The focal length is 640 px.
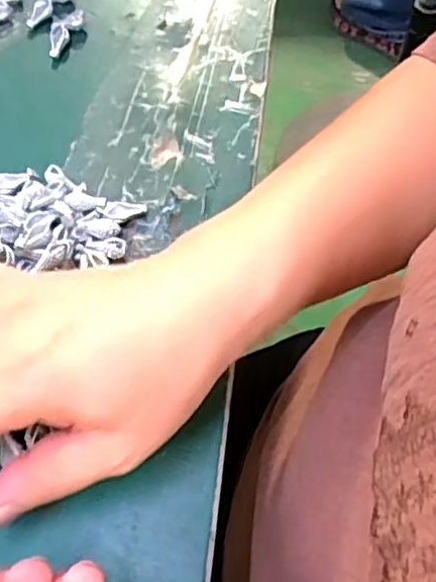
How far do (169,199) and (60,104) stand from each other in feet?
0.295

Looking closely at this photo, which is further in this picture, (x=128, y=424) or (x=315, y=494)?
(x=315, y=494)

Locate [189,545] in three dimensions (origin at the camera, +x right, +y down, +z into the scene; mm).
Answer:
(-11, 95, 251)

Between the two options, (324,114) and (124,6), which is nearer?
(124,6)

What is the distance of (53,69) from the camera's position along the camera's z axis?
1.188 feet

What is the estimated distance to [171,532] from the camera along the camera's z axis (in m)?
0.253

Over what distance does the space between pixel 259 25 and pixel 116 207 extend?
15.5cm

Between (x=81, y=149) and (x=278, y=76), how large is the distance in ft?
3.363

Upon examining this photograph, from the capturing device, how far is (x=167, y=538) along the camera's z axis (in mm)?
252

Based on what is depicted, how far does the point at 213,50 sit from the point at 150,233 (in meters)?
0.127

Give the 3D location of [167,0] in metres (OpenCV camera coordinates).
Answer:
(-0.032, -0.179, 0.384)

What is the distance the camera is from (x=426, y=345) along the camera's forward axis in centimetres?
20.1

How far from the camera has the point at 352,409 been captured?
277mm

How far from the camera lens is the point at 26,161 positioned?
1.076 ft

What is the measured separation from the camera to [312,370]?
1.191 ft

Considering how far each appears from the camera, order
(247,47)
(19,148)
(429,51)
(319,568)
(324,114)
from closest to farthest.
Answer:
1. (319,568)
2. (429,51)
3. (19,148)
4. (247,47)
5. (324,114)

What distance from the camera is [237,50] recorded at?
0.365m

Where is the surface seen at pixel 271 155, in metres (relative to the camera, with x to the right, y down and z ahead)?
(0.109, -0.275, 1.279)

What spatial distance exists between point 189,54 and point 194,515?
0.248m

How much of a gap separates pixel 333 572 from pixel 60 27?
313 millimetres

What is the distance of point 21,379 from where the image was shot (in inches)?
7.87

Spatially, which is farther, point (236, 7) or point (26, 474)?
point (236, 7)

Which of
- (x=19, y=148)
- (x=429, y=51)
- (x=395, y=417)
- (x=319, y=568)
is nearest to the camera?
(x=395, y=417)
